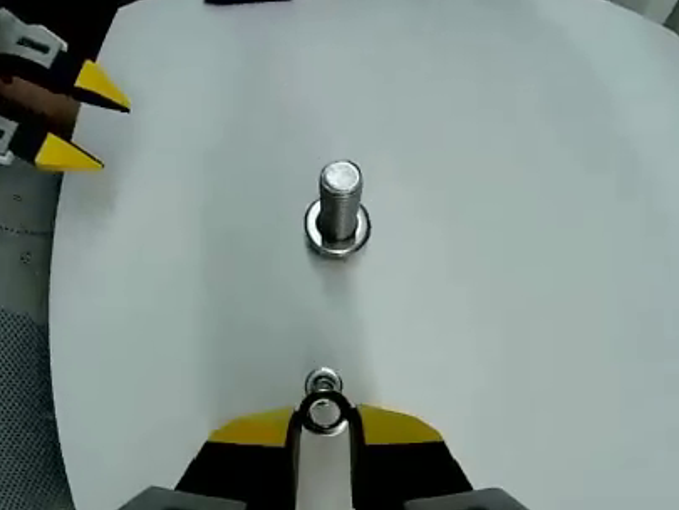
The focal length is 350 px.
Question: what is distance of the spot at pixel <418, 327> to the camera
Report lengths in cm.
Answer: 20.1 centimeters

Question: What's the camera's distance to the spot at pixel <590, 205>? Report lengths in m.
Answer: 0.238 meters

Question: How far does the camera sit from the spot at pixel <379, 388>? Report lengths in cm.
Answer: 18.9 centimeters

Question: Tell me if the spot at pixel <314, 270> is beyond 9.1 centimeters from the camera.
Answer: yep

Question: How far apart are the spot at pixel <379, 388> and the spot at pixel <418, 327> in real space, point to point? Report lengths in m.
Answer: 0.042 meters

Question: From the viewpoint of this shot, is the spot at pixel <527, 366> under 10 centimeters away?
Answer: nope

